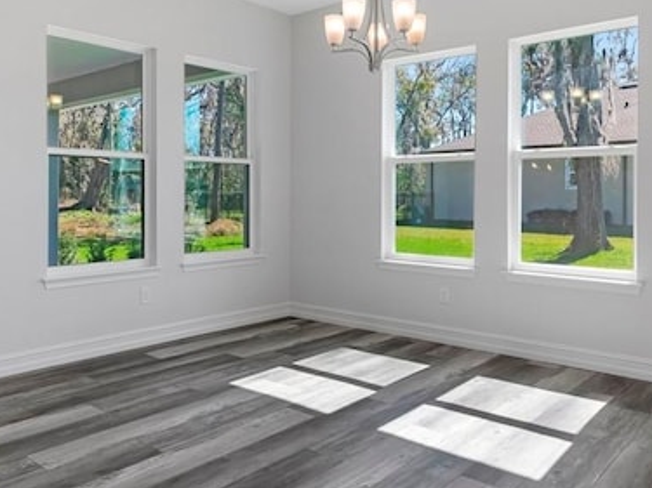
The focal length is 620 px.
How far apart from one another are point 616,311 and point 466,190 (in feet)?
4.61

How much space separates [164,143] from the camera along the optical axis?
485cm

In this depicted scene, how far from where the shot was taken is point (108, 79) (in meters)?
4.61

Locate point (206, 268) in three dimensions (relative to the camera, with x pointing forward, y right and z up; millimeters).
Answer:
(5248, -1020, -204)

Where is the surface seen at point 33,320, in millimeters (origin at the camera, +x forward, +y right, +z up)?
(4115, -1951, -509)

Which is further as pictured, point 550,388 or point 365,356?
point 365,356

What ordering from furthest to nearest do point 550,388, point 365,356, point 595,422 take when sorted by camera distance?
point 365,356 > point 550,388 > point 595,422

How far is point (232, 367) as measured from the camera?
420 centimetres

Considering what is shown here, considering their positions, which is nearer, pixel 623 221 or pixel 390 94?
pixel 623 221

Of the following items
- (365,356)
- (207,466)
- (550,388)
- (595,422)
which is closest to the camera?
(207,466)

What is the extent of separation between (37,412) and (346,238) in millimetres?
3000

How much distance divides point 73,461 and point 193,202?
2864mm

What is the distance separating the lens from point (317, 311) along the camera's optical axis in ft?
19.1

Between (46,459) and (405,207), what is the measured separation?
11.3 ft

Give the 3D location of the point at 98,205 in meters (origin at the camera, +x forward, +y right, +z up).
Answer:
(4.56, -1.69, 0.29)

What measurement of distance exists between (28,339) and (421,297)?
2.94 meters

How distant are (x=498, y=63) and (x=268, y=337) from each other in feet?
9.11

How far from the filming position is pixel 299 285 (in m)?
5.98

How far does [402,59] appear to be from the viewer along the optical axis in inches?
204

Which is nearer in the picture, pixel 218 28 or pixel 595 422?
pixel 595 422

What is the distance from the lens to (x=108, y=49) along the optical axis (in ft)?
15.0

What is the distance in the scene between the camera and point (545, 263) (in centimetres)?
454

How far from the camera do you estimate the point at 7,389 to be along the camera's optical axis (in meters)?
3.67
